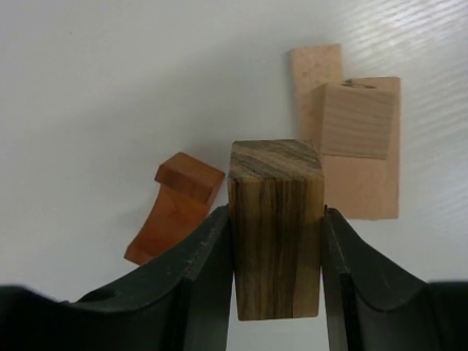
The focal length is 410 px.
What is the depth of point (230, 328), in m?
0.259
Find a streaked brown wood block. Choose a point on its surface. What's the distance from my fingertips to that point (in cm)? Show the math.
Where the fingertips would meet: at (278, 216), depth ≈ 14.9 cm
Streaked brown wood block: at (275, 179), depth ≈ 12.4 cm
Ahead = object depth - fingertip depth = 12.4 - 14.9 = -2.5 cm
Right of the fingertips ≈ 0.0 cm
Down from the fingertips ≈ -1.4 cm
Distance = √(ahead² + right² + down²) = √((-2.5)² + 0.0² + (-1.4)²) = 2.9 cm
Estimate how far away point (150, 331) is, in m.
0.062
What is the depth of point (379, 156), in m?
0.182
